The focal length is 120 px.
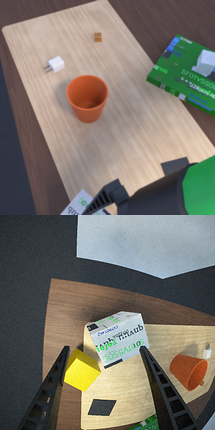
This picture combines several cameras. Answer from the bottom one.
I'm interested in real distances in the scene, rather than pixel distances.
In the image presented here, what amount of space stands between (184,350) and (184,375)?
94mm

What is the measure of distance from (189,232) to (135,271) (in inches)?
26.22

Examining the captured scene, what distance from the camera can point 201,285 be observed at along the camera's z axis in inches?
49.75

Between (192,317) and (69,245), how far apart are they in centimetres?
98.7

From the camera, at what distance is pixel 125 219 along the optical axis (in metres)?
0.394

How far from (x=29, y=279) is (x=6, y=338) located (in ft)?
1.779

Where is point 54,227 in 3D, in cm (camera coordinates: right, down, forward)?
(-43.5, -83.1, 78.6)

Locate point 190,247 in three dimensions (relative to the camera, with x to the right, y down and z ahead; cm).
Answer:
(44.9, -37.6, 46.5)

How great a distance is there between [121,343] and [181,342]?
0.740ft

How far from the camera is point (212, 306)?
138.0 cm

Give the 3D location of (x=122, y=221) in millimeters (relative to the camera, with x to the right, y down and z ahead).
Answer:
(78, -431, 412)

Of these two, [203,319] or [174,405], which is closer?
[174,405]

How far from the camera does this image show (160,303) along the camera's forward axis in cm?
26.5

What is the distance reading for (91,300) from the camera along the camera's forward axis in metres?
0.227

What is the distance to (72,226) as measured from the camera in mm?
825

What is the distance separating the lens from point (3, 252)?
69.4cm

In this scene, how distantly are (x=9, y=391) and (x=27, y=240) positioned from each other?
1490 mm

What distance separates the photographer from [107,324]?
17.4 centimetres

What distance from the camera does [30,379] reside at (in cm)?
90.1
